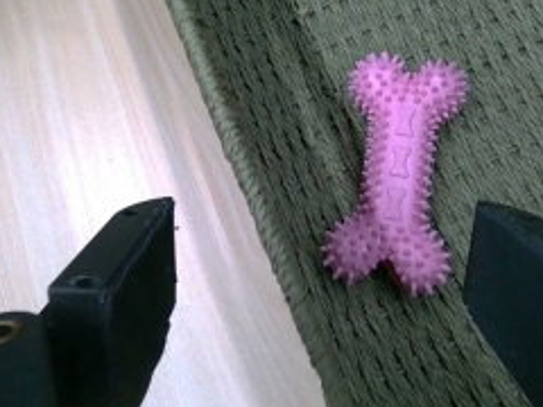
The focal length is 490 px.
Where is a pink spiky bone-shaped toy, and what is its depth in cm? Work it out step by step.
Pixel: (408, 100)
Edges: (386, 261), (415, 73)
Apparent size = sqrt((415 - 386)**2 + (261 - 73)**2) = 190 px
True size ~ 9.4 cm
Depth = focal length * true size / apparent size = 490 * 9.4 / 190 = 24.2 cm
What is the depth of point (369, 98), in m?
0.246
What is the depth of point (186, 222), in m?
0.274
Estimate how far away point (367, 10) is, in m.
0.288
